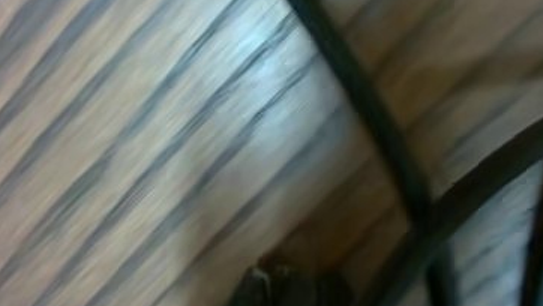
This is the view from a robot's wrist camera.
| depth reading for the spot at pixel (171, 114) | 9.7 centimetres |
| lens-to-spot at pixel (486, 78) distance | 8.2 centimetres |
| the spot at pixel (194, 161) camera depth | 9.8 centimetres |
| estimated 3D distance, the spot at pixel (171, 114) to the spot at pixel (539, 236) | 7.3 centimetres |
